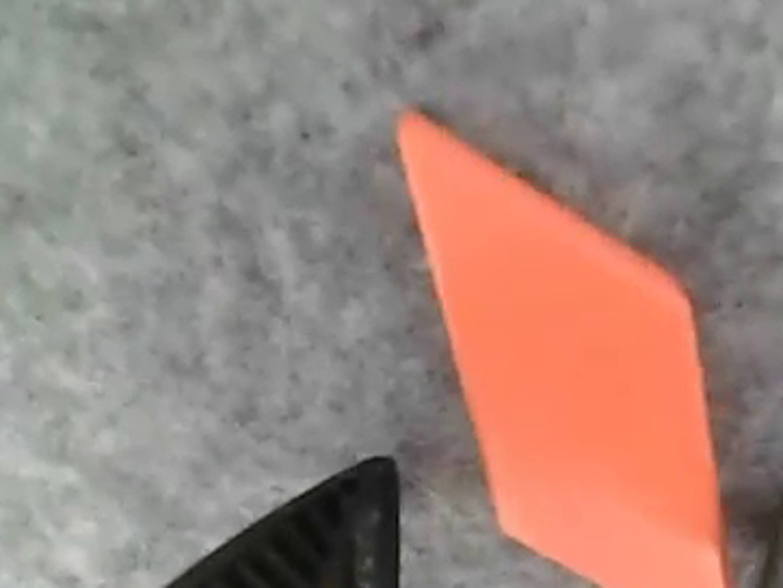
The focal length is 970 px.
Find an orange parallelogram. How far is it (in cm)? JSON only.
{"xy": [574, 377], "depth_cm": 10.8}
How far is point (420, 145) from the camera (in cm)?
10.1
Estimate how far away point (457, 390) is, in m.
0.117
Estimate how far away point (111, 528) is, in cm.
12.9
